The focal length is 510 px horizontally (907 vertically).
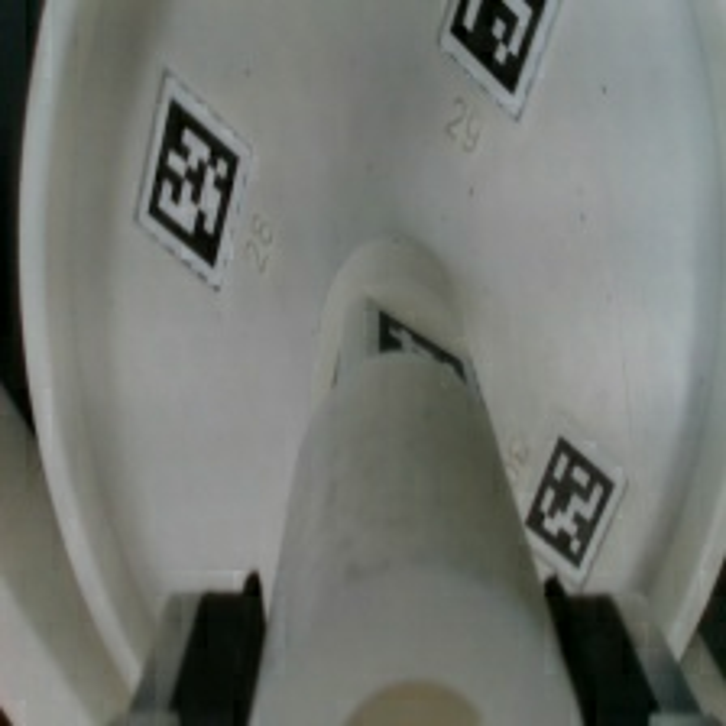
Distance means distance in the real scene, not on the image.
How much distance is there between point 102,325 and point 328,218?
0.233ft

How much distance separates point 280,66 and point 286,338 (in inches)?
1.73

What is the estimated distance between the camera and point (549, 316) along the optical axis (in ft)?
0.49

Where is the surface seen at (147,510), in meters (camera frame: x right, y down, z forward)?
(-0.071, 0.028, 0.166)

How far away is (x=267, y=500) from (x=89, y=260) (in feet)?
0.22

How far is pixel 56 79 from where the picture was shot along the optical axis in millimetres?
128

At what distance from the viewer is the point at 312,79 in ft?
0.46

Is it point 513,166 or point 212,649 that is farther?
point 513,166

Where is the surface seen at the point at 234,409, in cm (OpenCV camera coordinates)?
(-4.1, 0.9, 15.9)

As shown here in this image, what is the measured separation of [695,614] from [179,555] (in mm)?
161

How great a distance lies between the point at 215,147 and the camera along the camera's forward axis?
14.3cm

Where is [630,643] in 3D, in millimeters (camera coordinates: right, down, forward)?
(39, 24, 77)

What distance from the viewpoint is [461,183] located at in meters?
0.14

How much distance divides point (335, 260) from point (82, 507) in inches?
3.42

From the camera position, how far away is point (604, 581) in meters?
0.17

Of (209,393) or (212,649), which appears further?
(209,393)

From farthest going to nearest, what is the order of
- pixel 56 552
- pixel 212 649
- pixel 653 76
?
1. pixel 56 552
2. pixel 653 76
3. pixel 212 649

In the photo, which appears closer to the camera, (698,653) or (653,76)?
(653,76)

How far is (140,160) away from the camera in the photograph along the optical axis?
144mm

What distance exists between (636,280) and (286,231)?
10.1cm

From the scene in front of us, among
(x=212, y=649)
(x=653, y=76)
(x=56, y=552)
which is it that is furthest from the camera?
(x=56, y=552)

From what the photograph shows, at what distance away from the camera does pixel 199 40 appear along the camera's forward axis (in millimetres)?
138

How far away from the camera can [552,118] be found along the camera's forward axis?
13.9 centimetres
